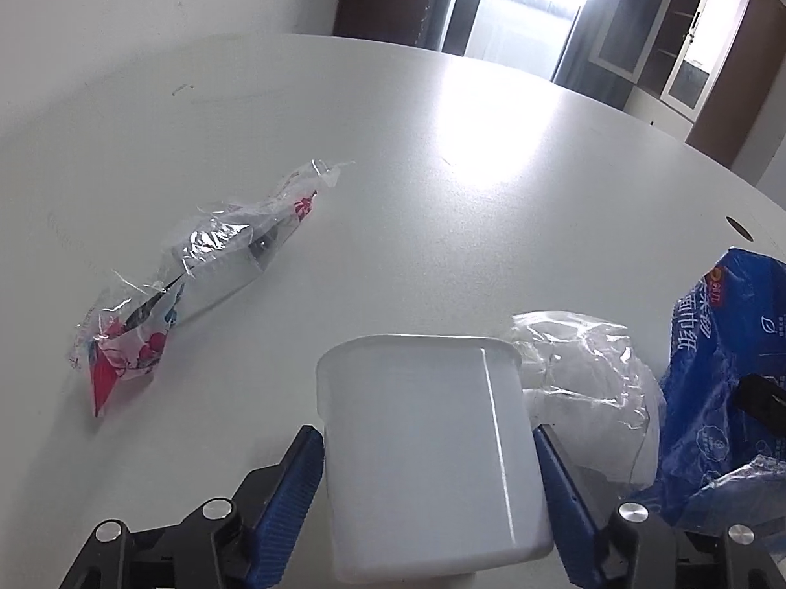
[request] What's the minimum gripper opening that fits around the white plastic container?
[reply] 2.1 in
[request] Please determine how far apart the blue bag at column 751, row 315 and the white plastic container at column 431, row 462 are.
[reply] 7.2 in
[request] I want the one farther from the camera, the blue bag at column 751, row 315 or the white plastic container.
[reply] The blue bag
